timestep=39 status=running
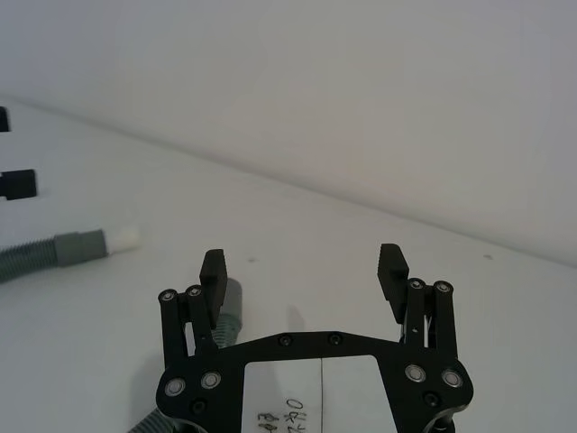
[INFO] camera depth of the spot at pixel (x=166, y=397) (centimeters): 10.2
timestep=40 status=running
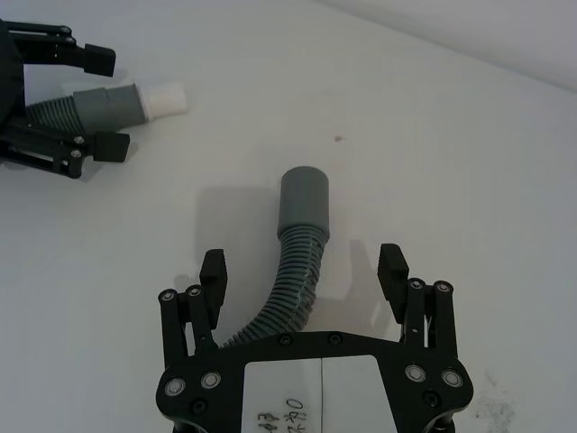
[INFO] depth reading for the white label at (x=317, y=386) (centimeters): 10.2
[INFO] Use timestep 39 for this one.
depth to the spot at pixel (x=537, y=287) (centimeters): 37.9
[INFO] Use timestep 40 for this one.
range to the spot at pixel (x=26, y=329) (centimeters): 16.7
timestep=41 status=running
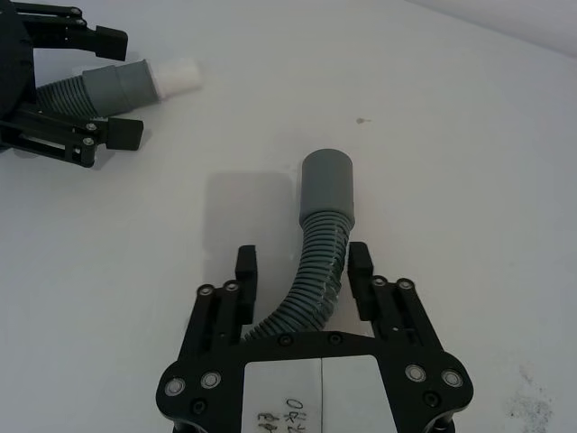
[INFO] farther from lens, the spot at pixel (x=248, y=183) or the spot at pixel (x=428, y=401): spot at pixel (x=248, y=183)
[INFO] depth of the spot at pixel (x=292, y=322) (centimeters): 15.0
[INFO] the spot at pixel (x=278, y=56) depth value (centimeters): 25.0
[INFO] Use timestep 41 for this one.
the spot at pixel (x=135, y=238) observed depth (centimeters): 18.0
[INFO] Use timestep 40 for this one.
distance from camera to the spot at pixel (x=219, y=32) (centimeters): 28.8
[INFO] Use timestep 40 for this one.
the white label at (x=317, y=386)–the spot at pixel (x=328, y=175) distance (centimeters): 14.4
